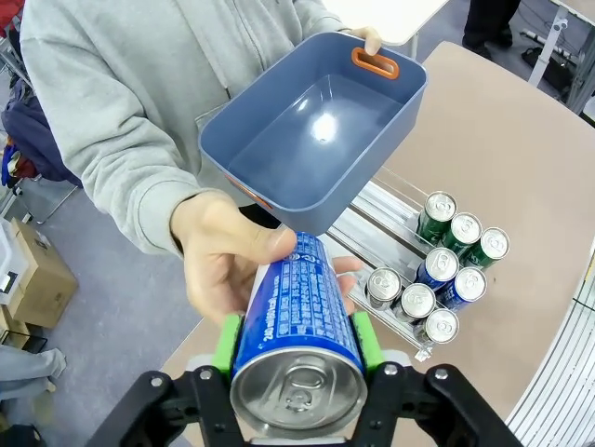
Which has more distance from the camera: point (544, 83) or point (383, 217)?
Ranking point (383, 217) and point (544, 83) by depth, the farther comes out as point (544, 83).
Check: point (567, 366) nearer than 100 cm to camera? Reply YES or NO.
YES
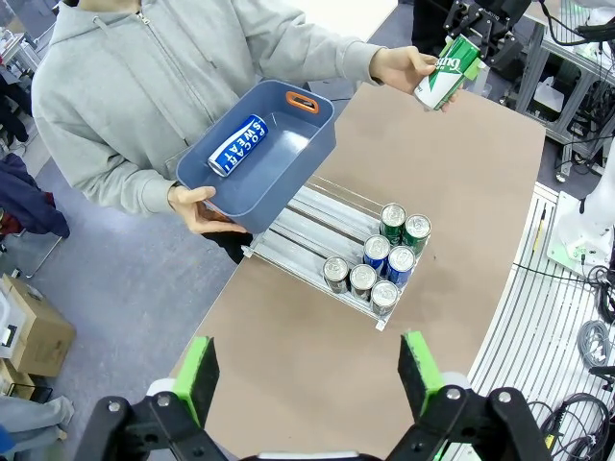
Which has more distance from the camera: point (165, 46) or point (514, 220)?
Ranking point (514, 220) and point (165, 46) by depth, the farther comes out as point (514, 220).
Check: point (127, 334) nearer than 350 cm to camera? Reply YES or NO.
YES
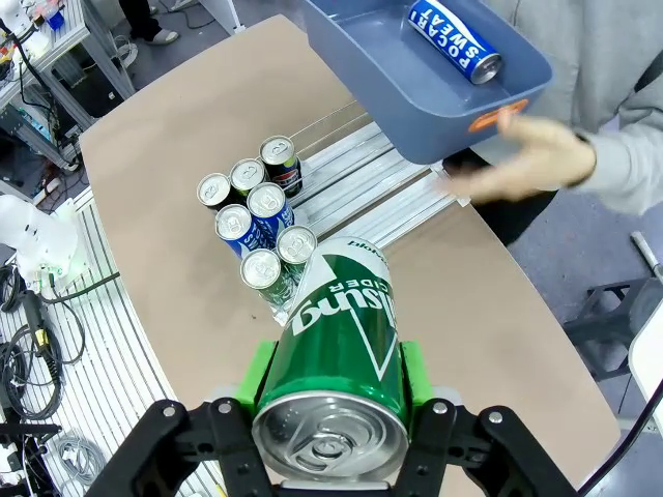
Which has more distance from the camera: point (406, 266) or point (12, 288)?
Ranking point (12, 288) and point (406, 266) by depth, the farther comes out as point (12, 288).
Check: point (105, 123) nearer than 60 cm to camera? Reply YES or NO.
NO
